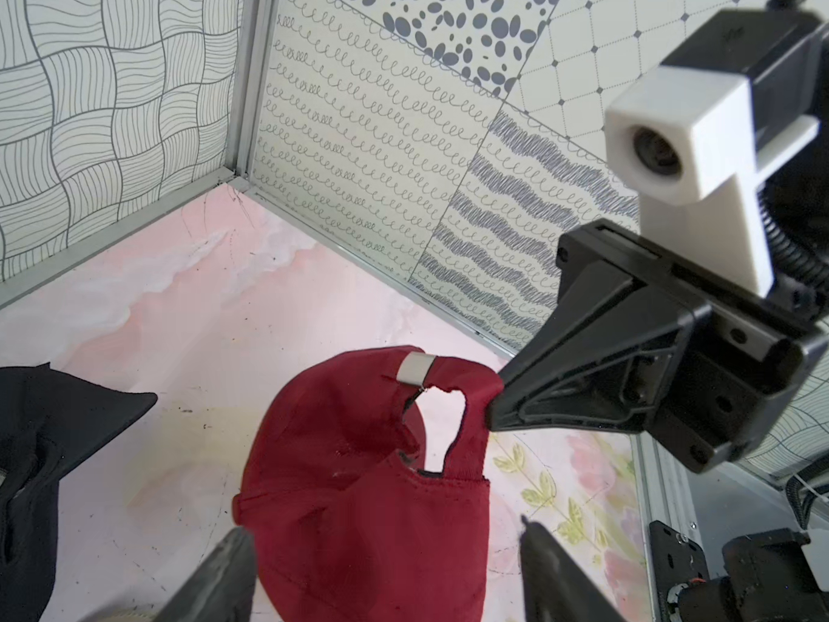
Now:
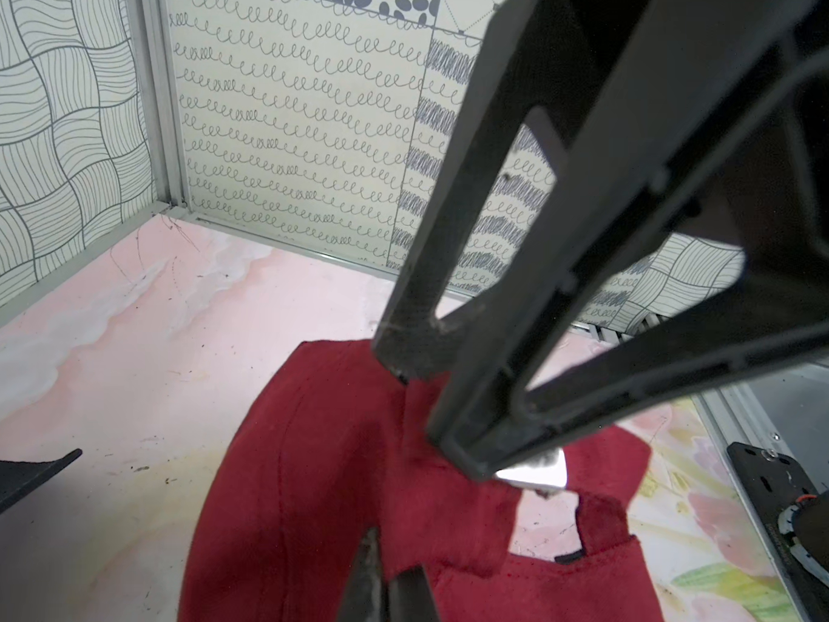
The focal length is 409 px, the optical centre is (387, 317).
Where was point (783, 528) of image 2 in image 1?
[671, 598]
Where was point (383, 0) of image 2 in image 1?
[467, 65]
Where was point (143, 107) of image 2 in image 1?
[234, 85]
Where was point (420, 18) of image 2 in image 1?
[494, 90]
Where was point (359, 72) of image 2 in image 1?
[430, 116]
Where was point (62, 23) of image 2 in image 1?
[192, 12]
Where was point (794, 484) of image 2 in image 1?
[693, 567]
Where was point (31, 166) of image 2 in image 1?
[138, 127]
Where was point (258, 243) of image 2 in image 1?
[304, 233]
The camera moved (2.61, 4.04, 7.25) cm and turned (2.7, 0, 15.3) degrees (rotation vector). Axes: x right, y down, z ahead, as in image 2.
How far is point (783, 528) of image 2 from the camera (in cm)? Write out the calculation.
Same point in image 1: (671, 598)
Lens distortion: small, but non-square pixels can throw off triangulation
Estimated depth ≈ 35.6 cm
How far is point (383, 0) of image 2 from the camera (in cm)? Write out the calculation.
Same point in image 1: (467, 65)
Lens distortion: small, but non-square pixels can throw off triangulation
Estimated depth ≈ 44.5 cm
